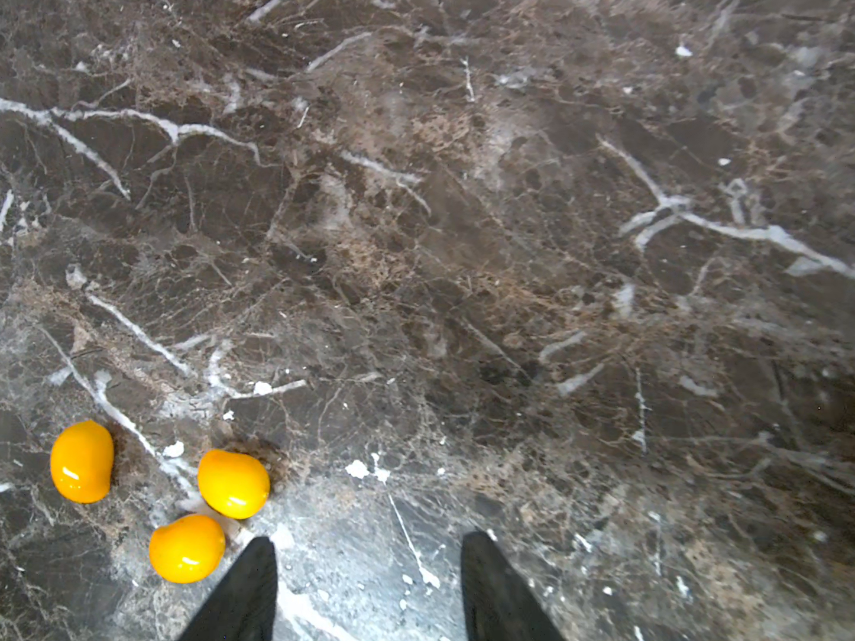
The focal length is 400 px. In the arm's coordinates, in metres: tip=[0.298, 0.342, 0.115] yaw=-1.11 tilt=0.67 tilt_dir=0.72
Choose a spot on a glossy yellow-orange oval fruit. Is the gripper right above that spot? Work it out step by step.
Glossy yellow-orange oval fruit: at (234, 481)
Going straight down, the gripper lands at: (408, 478)
Gap right in the picture: about -0.080 m
Gap up in the picture: about 0.000 m
Picture right, in the arm's axes = (cos(yaw), sin(yaw)) = (cos(-1.11), sin(-1.11)) = (0.445, -0.896)
Picture up, in the arm's axes = (-sin(yaw), cos(yaw)) = (0.896, 0.445)
Move = gap right * picture right + gap up * picture up = -0.080 * (0.445, -0.896) + 0.000 * (0.896, 0.445) = (-0.036, 0.072) m
New position = tip + move = (0.298, 0.342) + (-0.036, 0.072) = (0.262, 0.414) m
Distance to move = sqrt((-0.036)^2 + 0.072^2) = 0.080 m
Lined up (within 0.02 m)? 0.080 >= 0.02, so no
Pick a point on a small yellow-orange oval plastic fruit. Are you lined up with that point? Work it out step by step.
Small yellow-orange oval plastic fruit: at (84, 444)
Going straight down, the gripper lands at: (408, 478)
Gap right in the picture: about -0.166 m
Gap up in the picture: about 0.014 m
Picture right, in the arm's axes = (cos(yaw), sin(yaw)) = (cos(-1.11), sin(-1.11)) = (0.445, -0.896)
Picture up, in the arm's axes = (-sin(yaw), cos(yaw)) = (0.896, 0.445)
Move = gap right * picture right + gap up * picture up = -0.166 * (0.445, -0.896) + 0.014 * (0.896, 0.445) = (-0.061, 0.155) m
New position = tip + move = (0.298, 0.342) + (-0.061, 0.155) = (0.237, 0.497) m
Distance to move = sqrt((-0.061)^2 + 0.155^2) = 0.167 m
Lined up (within 0.02 m)? 0.167 >= 0.02, so no
